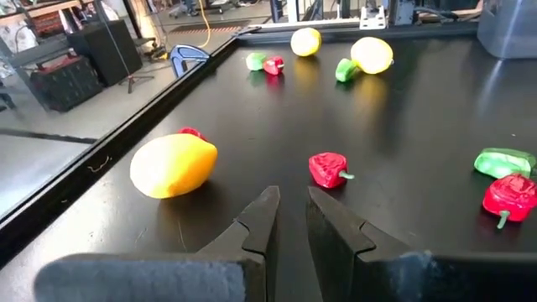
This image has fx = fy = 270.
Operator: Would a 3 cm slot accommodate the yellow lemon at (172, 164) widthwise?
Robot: no
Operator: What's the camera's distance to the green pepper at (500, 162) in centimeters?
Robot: roughly 22 cm
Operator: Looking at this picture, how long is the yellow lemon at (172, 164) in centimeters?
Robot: roughly 8 cm
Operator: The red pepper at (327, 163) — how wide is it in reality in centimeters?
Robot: roughly 3 cm
